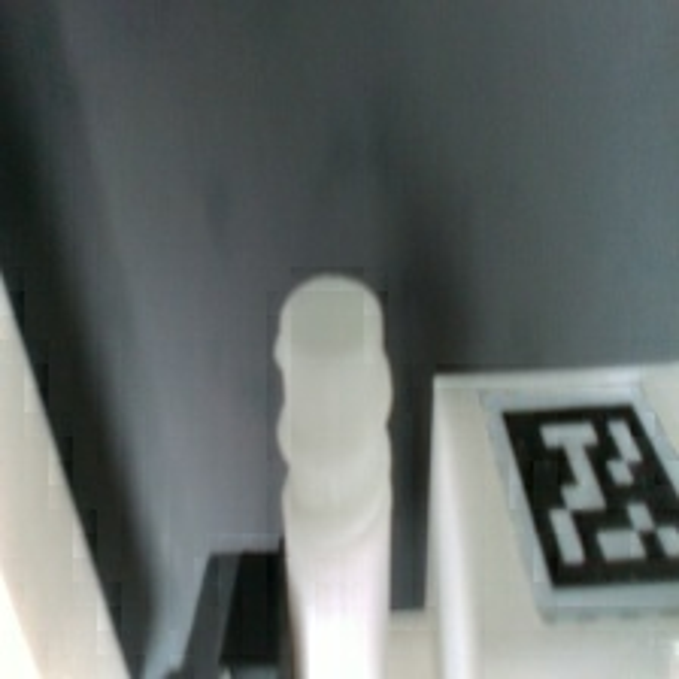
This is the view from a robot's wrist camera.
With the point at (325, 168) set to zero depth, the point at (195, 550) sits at 2.8 centimeters.
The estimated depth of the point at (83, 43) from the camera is 12.5 centimeters.
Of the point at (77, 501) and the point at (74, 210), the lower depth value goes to the point at (74, 210).
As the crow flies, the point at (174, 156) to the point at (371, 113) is 5.4 centimeters.
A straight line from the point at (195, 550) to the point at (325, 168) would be 8.5 centimeters long.
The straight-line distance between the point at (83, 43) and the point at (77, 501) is 8.2 centimeters.
